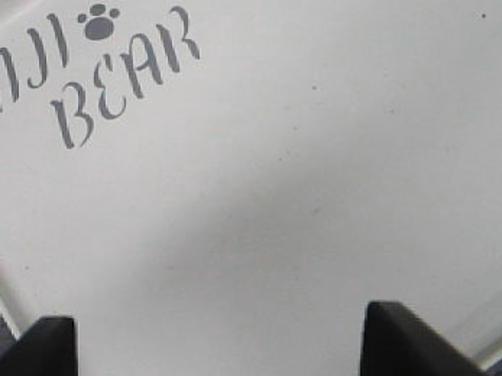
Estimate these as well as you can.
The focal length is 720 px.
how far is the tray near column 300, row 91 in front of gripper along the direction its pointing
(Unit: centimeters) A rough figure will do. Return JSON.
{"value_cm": 21}
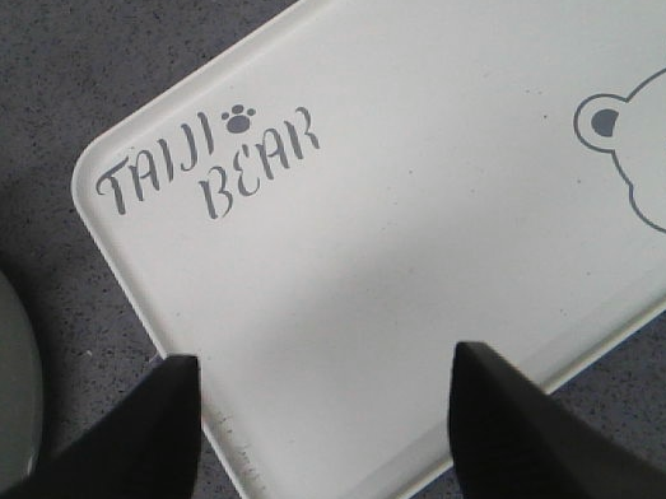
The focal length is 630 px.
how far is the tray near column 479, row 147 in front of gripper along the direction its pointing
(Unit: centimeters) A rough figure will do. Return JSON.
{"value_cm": 24}
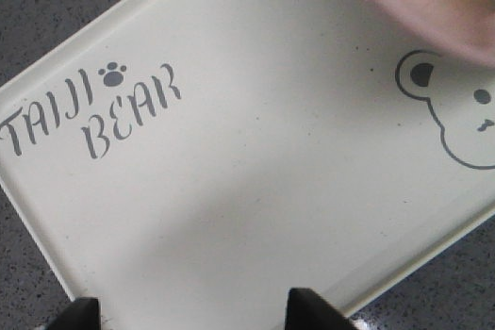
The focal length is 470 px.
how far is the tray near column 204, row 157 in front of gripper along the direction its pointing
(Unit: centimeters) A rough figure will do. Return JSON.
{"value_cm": 20}
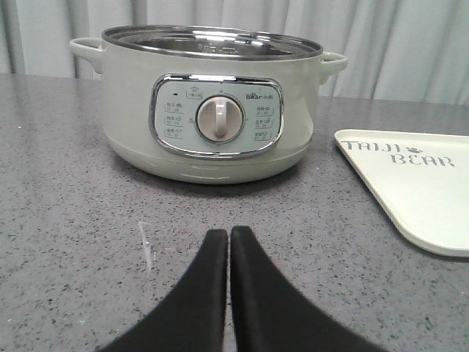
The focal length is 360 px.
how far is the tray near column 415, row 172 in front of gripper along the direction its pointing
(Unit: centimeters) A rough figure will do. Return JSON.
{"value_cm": 29}
